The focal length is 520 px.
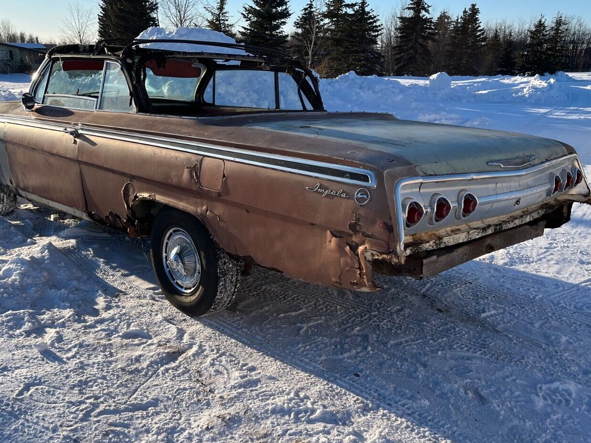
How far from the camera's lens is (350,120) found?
13.1 ft

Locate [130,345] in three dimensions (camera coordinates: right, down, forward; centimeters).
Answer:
(-104, 79, 320)

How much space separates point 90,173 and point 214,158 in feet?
4.64

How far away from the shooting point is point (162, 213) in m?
3.58

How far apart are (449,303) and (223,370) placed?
6.17 feet

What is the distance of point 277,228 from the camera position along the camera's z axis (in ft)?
9.23

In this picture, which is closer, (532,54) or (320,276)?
(320,276)

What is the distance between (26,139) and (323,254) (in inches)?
132

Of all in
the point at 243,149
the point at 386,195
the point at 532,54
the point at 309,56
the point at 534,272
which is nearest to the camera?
the point at 386,195

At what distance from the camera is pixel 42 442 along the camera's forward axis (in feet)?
7.61

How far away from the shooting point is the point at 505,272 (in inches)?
183

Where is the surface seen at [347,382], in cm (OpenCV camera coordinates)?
(30, 92, 293)

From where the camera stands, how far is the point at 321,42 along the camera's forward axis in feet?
115

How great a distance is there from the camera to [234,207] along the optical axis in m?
3.00

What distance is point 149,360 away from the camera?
3.04 meters

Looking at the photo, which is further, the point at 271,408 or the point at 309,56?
the point at 309,56

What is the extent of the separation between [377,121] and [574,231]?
3.20m

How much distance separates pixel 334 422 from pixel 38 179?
3.48 m

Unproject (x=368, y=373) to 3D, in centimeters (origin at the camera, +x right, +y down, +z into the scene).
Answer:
(43, 89, 301)

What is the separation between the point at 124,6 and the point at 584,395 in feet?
117

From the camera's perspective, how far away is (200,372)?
2.95m

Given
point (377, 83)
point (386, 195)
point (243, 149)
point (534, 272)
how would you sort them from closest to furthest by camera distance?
point (386, 195) < point (243, 149) < point (534, 272) < point (377, 83)

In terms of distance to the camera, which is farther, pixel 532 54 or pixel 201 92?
pixel 532 54
